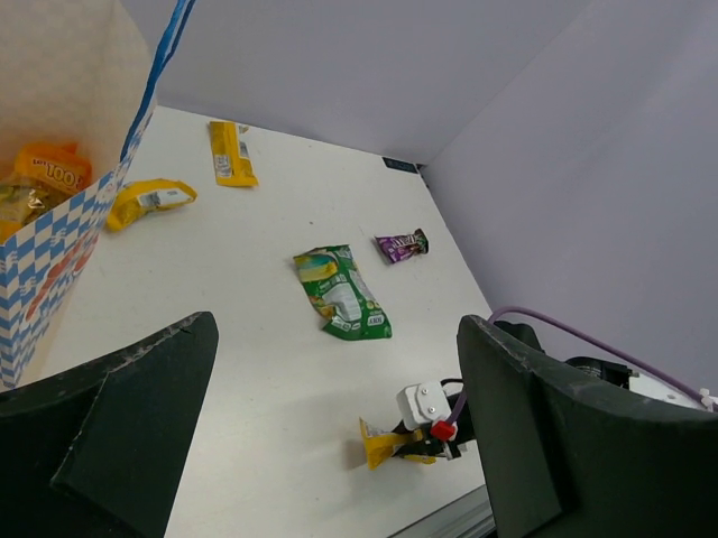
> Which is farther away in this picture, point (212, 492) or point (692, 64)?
point (692, 64)
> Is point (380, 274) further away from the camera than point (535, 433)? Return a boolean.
true
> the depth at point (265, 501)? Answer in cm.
48.1
